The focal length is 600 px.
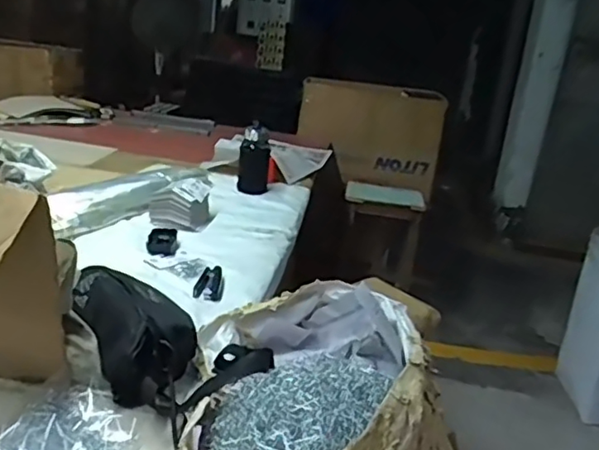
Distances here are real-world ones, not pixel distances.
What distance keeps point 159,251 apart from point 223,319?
35.4cm

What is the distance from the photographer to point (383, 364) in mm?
770

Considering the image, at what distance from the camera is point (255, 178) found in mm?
1676

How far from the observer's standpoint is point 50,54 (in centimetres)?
262.7

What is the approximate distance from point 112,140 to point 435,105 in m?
1.36

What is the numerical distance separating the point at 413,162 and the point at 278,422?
229.7 cm

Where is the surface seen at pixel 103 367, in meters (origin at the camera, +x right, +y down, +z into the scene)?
(-0.233, 0.170, 0.717)

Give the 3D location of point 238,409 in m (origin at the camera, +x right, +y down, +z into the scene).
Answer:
(-0.064, 0.194, 0.631)

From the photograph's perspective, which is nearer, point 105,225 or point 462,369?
point 105,225

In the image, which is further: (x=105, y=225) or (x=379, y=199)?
(x=379, y=199)

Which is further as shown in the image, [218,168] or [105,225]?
[218,168]

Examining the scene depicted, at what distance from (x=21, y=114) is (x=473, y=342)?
2121mm

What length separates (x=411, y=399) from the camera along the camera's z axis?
60.2cm

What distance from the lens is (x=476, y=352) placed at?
2665 mm

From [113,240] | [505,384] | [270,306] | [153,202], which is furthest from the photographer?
[505,384]

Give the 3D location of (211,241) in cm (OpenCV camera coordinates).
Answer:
(-19.1, 3.5, 130.2)

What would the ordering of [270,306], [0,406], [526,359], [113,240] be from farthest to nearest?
1. [526,359]
2. [113,240]
3. [270,306]
4. [0,406]

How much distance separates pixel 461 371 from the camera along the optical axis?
2457mm

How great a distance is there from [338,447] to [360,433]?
3.0 cm

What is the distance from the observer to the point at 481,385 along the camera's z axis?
94.69 inches

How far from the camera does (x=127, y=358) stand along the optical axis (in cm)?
68.7

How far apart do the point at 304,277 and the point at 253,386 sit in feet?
6.38

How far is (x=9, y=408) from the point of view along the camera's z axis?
2.209 ft
